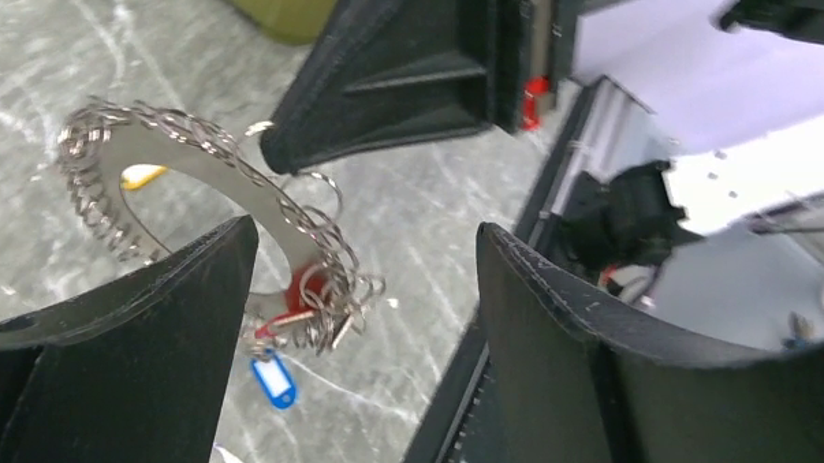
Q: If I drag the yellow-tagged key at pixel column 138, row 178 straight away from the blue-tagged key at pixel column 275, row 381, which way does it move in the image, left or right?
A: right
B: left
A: B: left
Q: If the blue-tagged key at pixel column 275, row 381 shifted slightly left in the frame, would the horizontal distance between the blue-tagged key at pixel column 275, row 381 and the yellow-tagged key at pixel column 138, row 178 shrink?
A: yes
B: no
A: A: yes
